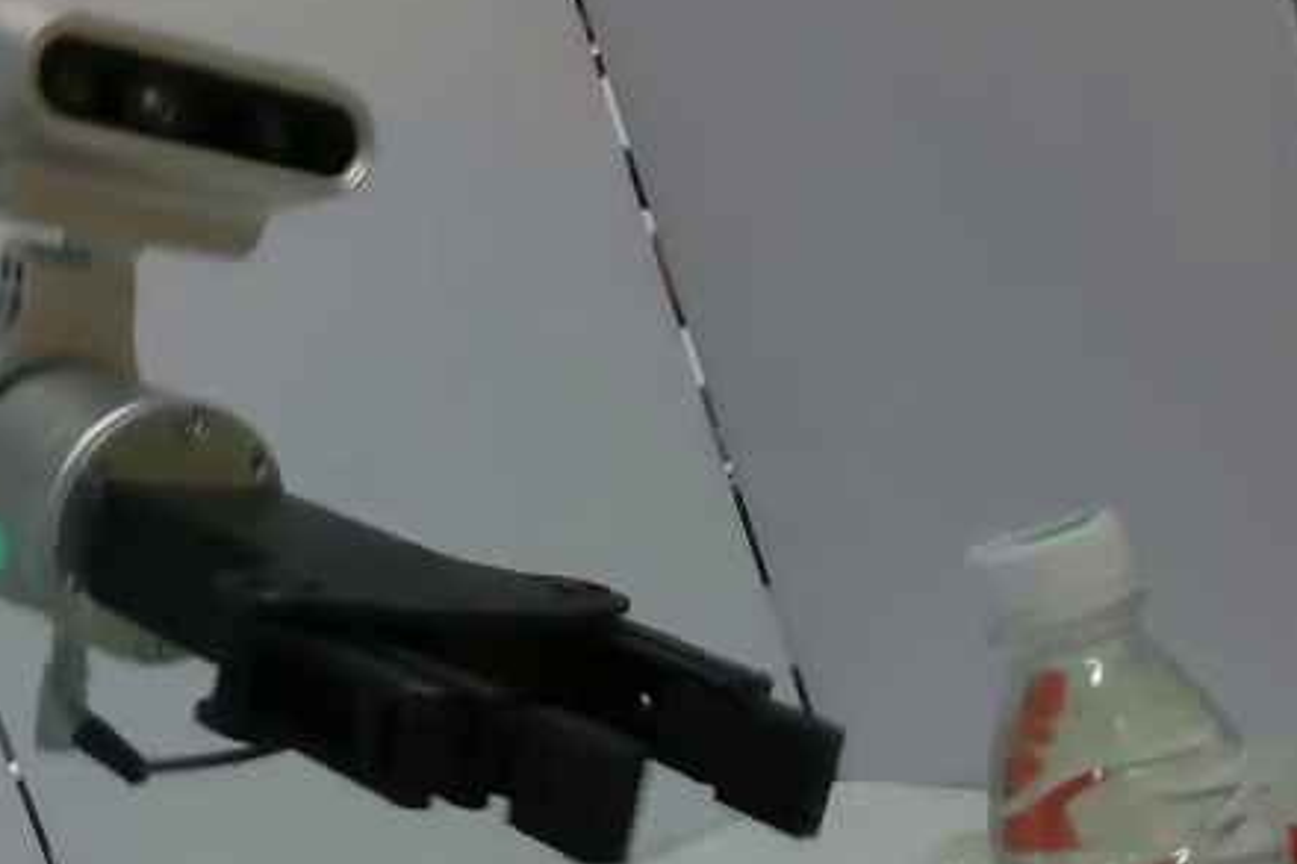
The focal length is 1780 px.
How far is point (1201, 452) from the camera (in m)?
0.663
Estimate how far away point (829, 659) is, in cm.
92.8
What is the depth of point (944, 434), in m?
0.786
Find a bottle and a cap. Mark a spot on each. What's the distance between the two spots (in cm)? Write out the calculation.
Bottle: at (1139, 833), depth: about 36.5 cm
Cap: at (1059, 570), depth: about 36.5 cm
Offset in the image plane: about 5.6 cm
Depth offset = 36.5 - 36.5 = 0.0 cm
Distance = sqrt(offset in the image plane^2 + depth offset^2) = sqrt(5.6^2 + 0.0^2) = 5.6 cm
